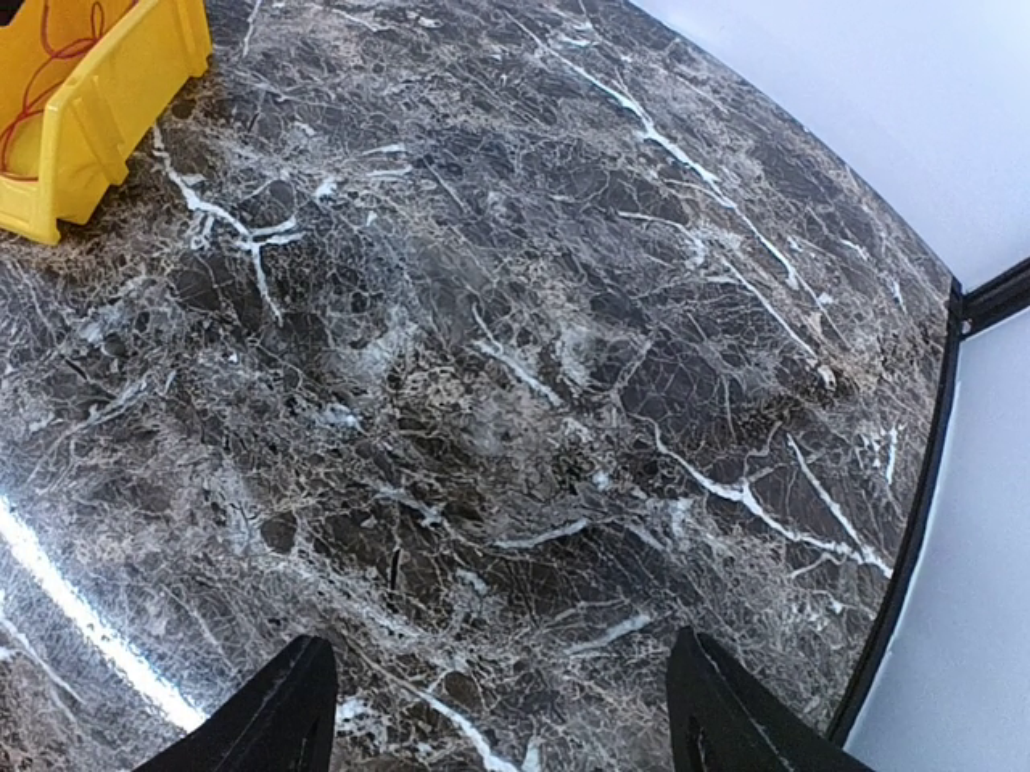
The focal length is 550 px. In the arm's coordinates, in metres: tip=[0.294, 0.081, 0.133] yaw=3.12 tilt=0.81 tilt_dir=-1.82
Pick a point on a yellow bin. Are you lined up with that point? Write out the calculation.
Yellow bin: pixel (90, 68)
Spot straight below the gripper: (431, 618)
Error right in the picture ≈ -0.177 m
Error up in the picture ≈ 0.208 m
Picture right, in the arm's axes = (cos(yaw), sin(yaw)) = (cos(3.12), sin(3.12)) = (-1.000, 0.022)
Picture up, in the arm's axes = (-sin(yaw), cos(yaw)) = (-0.022, -1.000)
Move = error right × picture right + error up × picture up = -0.177 × (-1.000, 0.022) + 0.208 × (-0.022, -1.000) = (0.172, -0.212) m
Target = tip + move = (0.294, 0.081) + (0.172, -0.212) = (0.466, -0.131) m
Distance to move = √(0.172² + (-0.212)²) = 0.273 m
Lined up (within 0.02 m)? 0.273 ≥ 0.02, so no
